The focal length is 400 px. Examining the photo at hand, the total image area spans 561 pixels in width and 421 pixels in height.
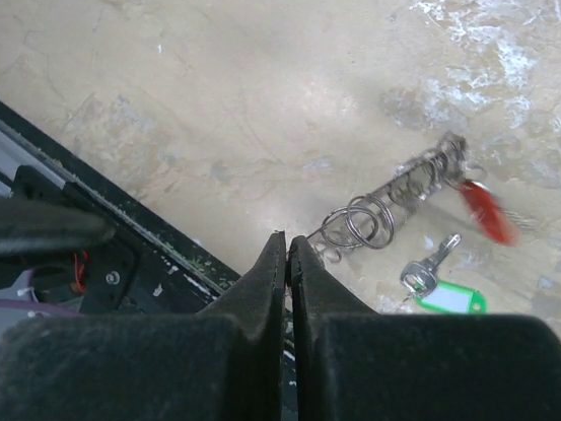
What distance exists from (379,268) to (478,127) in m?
0.121

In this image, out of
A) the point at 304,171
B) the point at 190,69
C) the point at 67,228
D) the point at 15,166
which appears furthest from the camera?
the point at 15,166

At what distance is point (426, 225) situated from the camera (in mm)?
282

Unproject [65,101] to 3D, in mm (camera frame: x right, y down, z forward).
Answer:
(-236, -119, 440)

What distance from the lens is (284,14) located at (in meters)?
0.319

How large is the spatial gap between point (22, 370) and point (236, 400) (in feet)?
0.069

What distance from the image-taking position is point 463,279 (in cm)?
27.4

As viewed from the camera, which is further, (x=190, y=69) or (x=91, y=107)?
(x=91, y=107)

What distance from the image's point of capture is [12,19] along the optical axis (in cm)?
47.1

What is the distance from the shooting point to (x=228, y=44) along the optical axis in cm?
34.4

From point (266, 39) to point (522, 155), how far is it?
0.214m

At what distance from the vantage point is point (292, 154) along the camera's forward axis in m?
0.324

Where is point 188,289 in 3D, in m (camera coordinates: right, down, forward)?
(-0.087, 0.074, 0.379)

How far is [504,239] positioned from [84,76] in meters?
0.426

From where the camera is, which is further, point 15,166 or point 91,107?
point 15,166

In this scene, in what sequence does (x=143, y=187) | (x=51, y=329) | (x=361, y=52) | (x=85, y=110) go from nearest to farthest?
(x=51, y=329), (x=361, y=52), (x=143, y=187), (x=85, y=110)

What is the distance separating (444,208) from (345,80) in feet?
0.394

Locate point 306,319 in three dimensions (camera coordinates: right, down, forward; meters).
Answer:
(0.005, 0.020, 0.074)

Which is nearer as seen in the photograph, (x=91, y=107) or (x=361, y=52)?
(x=361, y=52)

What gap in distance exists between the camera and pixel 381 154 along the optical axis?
0.292 m

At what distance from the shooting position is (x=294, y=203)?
326 mm

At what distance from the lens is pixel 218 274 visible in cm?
36.8

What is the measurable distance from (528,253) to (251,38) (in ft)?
0.876
